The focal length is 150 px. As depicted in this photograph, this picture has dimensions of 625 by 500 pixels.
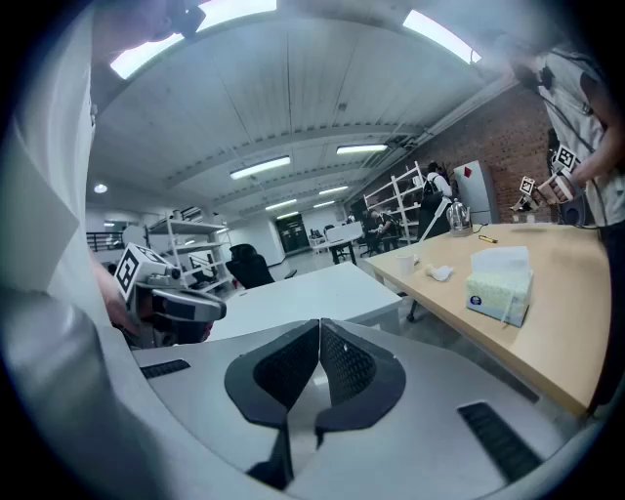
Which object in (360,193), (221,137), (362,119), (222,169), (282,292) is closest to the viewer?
(282,292)

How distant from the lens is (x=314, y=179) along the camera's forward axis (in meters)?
4.670

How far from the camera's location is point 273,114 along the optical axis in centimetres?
170.5

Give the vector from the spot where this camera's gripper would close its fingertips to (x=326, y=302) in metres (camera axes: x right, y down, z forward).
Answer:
(0.031, 0.125, 0.378)

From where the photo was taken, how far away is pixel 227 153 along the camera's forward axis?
2145 mm

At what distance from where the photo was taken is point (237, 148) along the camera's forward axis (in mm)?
2191

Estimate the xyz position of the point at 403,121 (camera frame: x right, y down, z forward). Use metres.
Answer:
(1.784, -2.720, 2.284)

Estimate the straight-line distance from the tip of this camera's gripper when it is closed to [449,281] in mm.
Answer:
465

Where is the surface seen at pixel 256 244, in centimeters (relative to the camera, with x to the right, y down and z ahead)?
(-242.9, -20.2, 543.7)

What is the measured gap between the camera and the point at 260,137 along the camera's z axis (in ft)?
6.963

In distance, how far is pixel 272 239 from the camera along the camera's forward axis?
5.494m

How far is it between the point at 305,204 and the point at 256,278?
4634 millimetres

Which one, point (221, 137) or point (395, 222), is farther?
point (395, 222)

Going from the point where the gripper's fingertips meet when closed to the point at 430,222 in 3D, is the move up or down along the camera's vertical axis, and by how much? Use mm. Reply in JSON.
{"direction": "up", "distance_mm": 345}

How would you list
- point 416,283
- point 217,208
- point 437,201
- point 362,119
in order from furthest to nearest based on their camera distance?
point 217,208 → point 362,119 → point 437,201 → point 416,283

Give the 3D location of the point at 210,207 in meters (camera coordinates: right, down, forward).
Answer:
(-3.249, -1.264, 3.743)

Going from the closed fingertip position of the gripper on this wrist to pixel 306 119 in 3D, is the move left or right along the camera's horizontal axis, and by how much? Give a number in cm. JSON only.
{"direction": "left", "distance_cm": 21.6}

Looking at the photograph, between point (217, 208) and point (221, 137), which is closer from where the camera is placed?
point (221, 137)

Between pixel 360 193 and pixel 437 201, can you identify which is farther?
pixel 360 193

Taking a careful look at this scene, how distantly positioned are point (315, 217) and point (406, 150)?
12.603ft

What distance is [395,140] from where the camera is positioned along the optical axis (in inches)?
119.73

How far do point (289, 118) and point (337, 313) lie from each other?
109.12 inches

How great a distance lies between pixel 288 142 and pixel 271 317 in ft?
9.415

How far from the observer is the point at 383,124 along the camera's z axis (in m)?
2.432

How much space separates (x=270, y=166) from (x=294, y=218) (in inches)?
123.43

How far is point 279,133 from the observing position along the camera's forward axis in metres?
2.175

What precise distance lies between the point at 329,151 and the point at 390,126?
1535 millimetres
